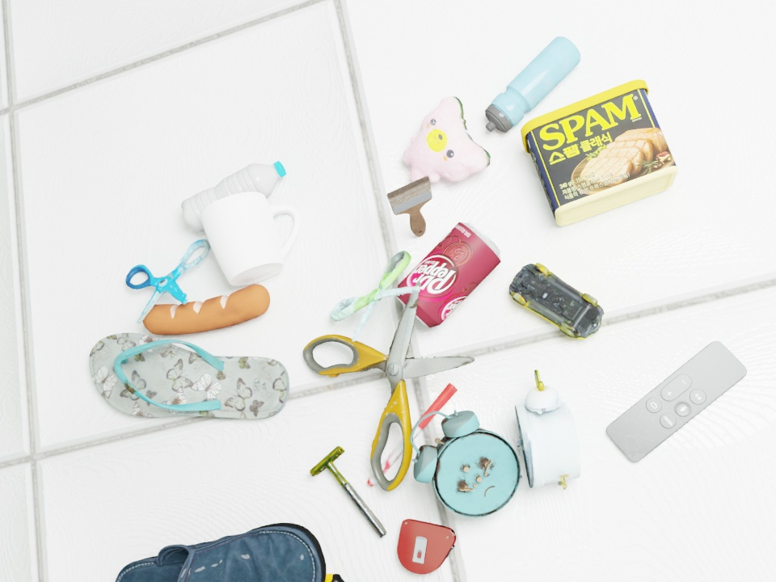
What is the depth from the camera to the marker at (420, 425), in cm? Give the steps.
Opposite edges: (457, 389), (367, 484)
Real size across the view ≈ 14.2 cm
Apparent size = √((457 - 367)² + (484 - 389)²) = 131 px
Focal length ≈ 740 px
Distance = focal length × real size / apparent size = 740 × 14.2 / 131 = 80.2 cm
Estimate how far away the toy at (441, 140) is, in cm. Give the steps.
Opposite edges: (441, 100), (479, 172)
Real size across the view ≈ 9.4 cm
Apparent size = √((479 - 441)² + (172 - 100)²) = 81 px
Distance = focal length × real size / apparent size = 740 × 9.4 / 81 = 85.9 cm
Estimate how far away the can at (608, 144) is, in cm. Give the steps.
Opposite edges: (539, 178), (663, 132)
Real size across the view ≈ 14.0 cm
Apparent size = √((663 - 539)² + (178 - 132)²) = 132 px
Distance = focal length × real size / apparent size = 740 × 14.0 / 132 = 78.5 cm
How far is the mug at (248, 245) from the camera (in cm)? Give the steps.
Opposite edges: (202, 228), (297, 228)
Real size across the view ≈ 11.4 cm
Apparent size = 297 - 202 = 95 px
Distance = focal length × real size / apparent size = 740 × 11.4 / 95 = 88.8 cm
